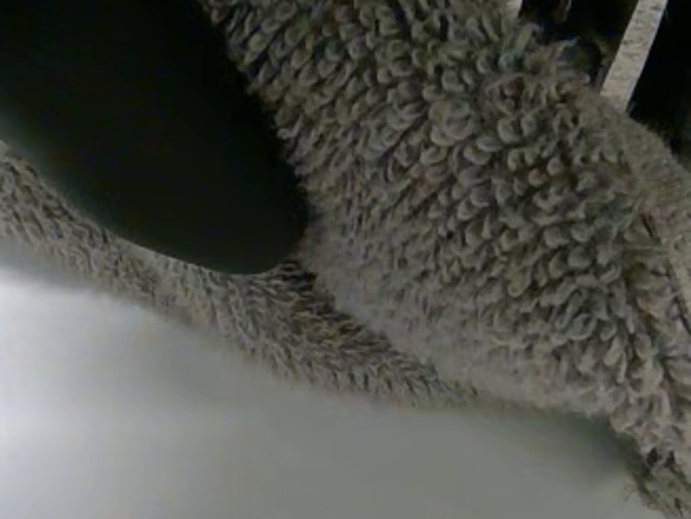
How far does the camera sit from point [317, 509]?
133mm
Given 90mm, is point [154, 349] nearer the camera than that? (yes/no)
No
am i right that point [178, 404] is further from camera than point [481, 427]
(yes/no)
No
